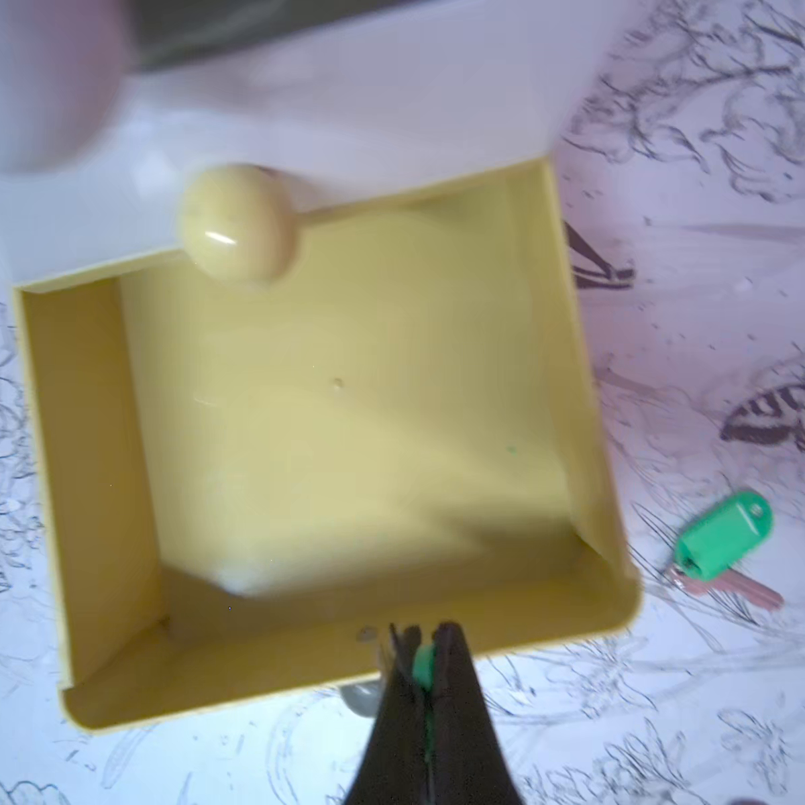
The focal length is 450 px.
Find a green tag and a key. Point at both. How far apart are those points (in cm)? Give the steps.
Green tag: pixel (734, 526), depth ≈ 20.4 cm
Key: pixel (730, 582), depth ≈ 20.4 cm
Gap in the image plane ≈ 2.4 cm
Depth gap = 20.4 − 20.4 = 0.0 cm
Distance = √(gap in the image plane² + depth gap²) = √(2.4² + 0.0²) = 2.4 cm
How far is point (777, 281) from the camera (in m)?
0.214
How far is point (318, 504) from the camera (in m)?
0.209
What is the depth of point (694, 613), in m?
0.204
